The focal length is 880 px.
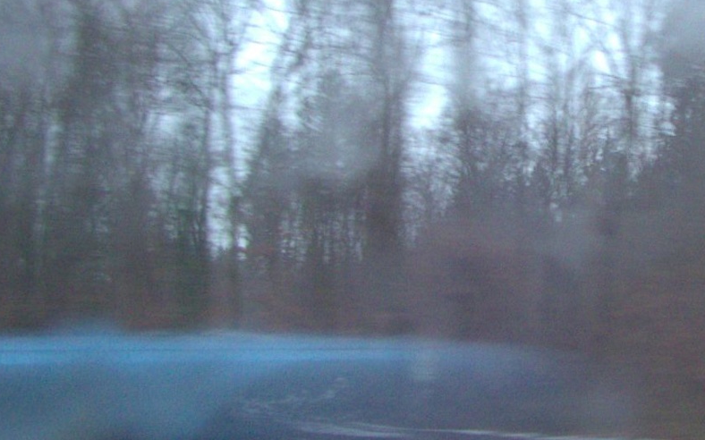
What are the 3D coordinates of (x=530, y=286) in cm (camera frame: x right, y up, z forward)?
(457, -163, 2223)

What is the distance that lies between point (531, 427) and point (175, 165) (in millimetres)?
16064

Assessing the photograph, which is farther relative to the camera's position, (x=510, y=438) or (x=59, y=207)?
(x=59, y=207)

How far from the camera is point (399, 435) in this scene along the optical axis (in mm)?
3613

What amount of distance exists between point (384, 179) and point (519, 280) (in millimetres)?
4844

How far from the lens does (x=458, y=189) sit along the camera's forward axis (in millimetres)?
26808

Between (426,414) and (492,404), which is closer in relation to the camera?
(492,404)

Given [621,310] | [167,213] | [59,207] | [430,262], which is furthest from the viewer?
[621,310]

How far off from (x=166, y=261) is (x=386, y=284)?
7.32 meters

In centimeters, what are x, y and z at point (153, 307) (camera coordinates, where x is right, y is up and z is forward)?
(-411, -180, 1929)

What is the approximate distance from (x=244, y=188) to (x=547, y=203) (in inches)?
1158

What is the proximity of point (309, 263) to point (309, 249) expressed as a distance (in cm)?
72

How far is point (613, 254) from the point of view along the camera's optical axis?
46.1 m

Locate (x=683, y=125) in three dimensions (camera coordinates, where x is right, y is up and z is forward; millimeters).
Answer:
(8507, 2391, 22028)

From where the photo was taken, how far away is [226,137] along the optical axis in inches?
787

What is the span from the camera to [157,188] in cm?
1894

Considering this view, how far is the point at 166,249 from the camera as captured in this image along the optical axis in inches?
737

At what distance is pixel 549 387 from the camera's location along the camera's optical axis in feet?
11.5

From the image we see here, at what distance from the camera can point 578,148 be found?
3101cm

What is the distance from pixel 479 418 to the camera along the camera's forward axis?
11.3ft

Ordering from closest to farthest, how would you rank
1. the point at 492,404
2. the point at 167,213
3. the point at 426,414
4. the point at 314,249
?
the point at 492,404, the point at 426,414, the point at 167,213, the point at 314,249

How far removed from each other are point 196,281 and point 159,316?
1275mm

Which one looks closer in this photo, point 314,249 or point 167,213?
point 167,213
